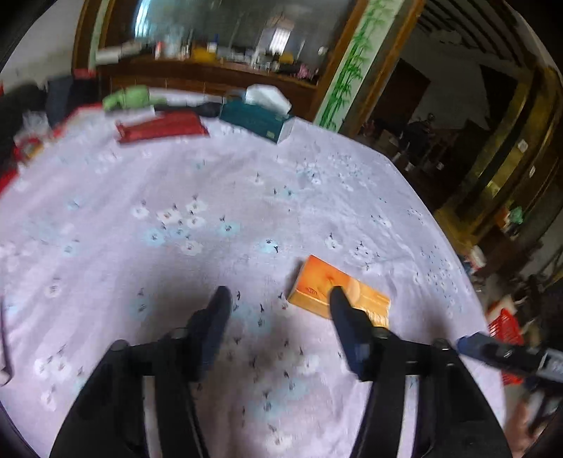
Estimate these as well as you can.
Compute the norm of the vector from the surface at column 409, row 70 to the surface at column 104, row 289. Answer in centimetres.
543.5 cm.
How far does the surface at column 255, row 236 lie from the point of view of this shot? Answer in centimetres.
23.3 cm.
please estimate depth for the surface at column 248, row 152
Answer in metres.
0.354 m.
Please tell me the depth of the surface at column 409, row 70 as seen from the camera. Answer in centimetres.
299.8 cm.
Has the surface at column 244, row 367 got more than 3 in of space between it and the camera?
Yes.
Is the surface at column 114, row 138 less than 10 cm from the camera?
No.
